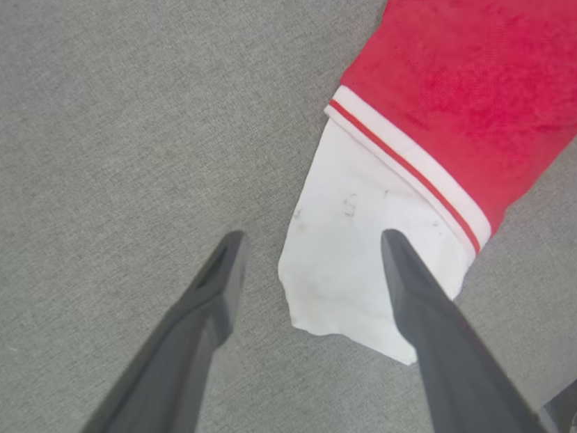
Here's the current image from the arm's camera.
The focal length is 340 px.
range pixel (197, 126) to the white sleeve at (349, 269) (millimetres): 127
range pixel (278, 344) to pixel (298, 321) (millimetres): 18
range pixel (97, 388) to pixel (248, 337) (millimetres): 94
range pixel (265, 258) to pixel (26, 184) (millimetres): 151
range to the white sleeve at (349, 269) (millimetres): 200
